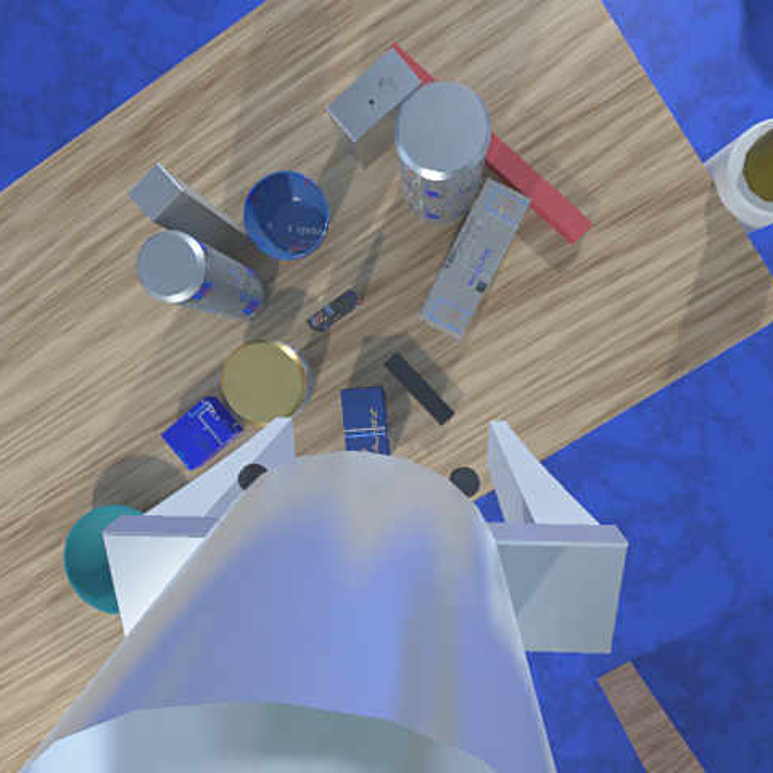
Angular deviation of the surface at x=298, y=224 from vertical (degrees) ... 90°
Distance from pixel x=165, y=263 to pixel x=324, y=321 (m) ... 0.14 m
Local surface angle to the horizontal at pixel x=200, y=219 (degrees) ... 90°
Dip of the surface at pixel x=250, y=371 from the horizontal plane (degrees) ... 0°
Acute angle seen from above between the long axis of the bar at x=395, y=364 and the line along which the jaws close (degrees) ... 46°
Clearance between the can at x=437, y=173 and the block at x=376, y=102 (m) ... 0.03 m
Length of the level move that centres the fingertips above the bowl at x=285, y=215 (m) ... 0.21 m
